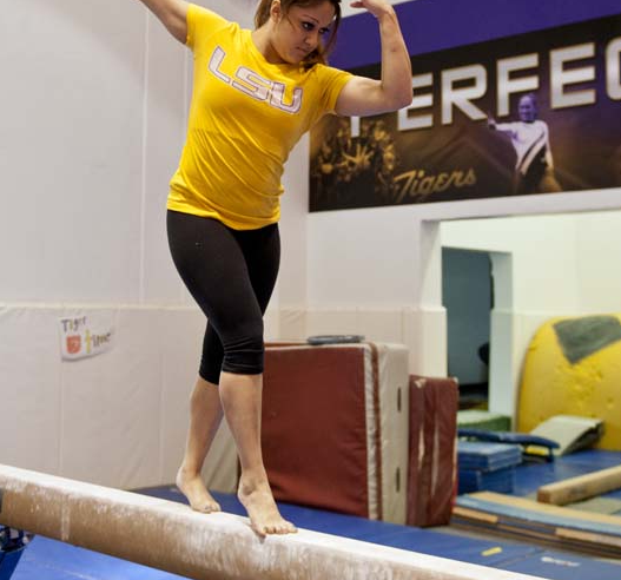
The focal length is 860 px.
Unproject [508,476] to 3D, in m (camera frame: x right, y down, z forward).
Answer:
(1.61, 1.52, 7.12)

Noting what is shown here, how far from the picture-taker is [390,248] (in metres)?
6.74

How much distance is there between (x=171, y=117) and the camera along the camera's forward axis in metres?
6.68

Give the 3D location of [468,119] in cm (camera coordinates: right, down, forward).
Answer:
(115, -124, 631)

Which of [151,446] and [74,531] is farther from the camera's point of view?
[151,446]

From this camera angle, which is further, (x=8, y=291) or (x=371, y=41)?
(x=371, y=41)

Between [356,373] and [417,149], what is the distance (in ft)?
6.36

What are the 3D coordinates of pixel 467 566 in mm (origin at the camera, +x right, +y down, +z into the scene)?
(317, 560, 1774)

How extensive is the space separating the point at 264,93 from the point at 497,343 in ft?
25.9

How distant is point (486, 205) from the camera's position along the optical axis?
6.19 metres

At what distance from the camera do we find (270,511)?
210 cm

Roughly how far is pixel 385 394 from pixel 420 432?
427 millimetres

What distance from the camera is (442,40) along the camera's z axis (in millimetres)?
6419

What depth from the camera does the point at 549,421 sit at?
9140 mm

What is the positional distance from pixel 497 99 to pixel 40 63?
321 cm

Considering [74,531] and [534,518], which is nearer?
[74,531]

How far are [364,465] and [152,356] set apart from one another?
6.14ft

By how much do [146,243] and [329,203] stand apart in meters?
1.58

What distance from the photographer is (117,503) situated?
2323 millimetres

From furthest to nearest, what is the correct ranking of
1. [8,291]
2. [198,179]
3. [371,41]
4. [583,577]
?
1. [371,41]
2. [8,291]
3. [583,577]
4. [198,179]

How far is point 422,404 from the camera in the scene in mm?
5876

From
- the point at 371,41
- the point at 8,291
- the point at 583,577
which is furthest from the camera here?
the point at 371,41

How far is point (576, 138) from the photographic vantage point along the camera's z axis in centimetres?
578
